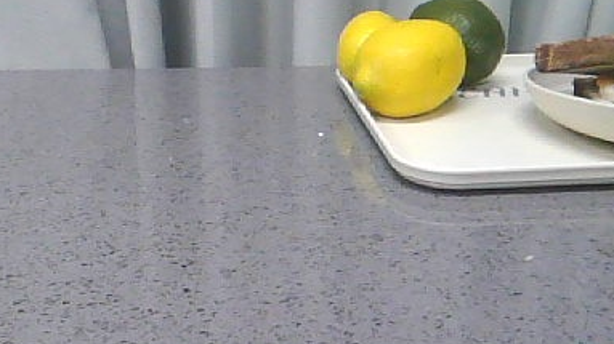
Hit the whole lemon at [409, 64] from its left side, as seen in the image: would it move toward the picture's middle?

No

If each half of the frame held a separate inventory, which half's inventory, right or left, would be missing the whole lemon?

Left

